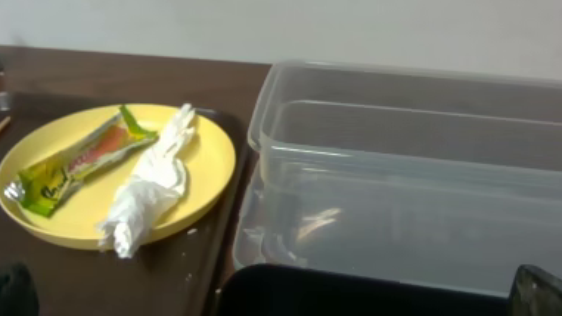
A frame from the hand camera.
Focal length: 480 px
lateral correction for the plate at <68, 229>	left
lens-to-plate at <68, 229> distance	0.34 m
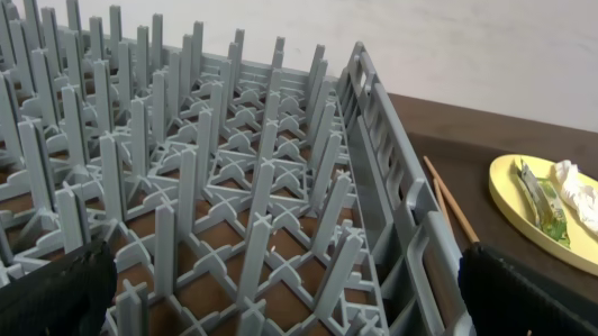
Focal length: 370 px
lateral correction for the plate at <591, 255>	right
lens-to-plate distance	0.36 m
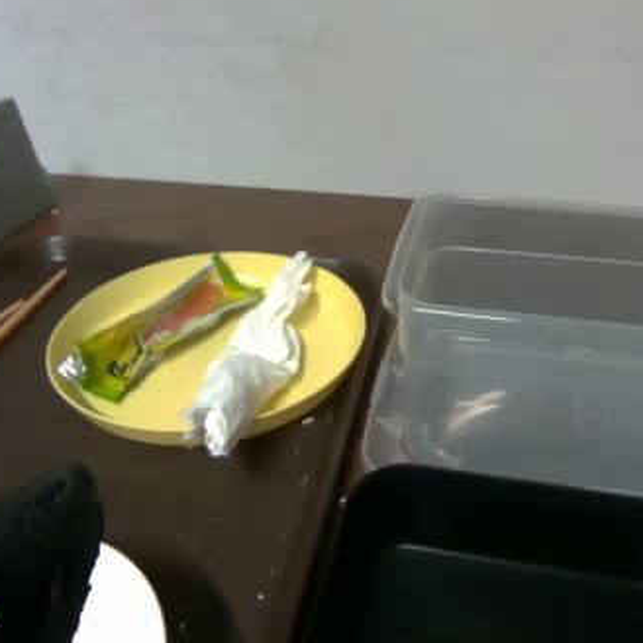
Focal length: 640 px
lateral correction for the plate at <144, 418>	left
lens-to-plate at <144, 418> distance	0.34 m
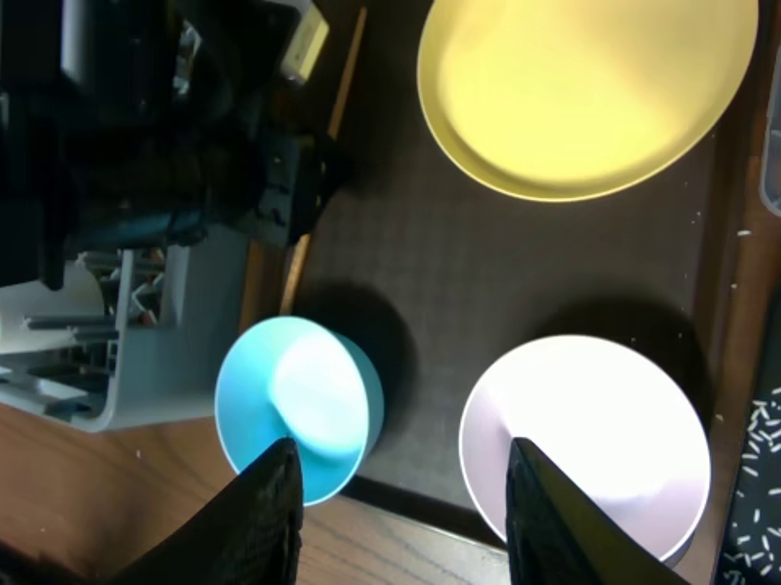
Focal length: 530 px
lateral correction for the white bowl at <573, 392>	right
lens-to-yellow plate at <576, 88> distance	0.32 m
